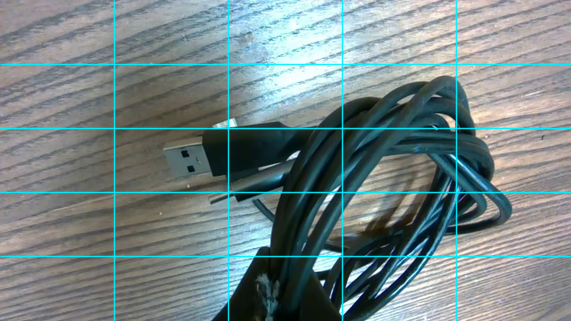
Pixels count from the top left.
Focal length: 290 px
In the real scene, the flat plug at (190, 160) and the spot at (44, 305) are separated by 4.2 in, point to point.
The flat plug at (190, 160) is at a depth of 5.2 in.
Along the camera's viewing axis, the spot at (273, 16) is 5.2 in out.
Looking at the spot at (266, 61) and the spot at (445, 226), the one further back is the spot at (445, 226).
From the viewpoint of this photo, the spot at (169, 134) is 5.4 in away.
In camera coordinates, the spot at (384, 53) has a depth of 5.8 in.
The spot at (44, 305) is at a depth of 5.7 in.
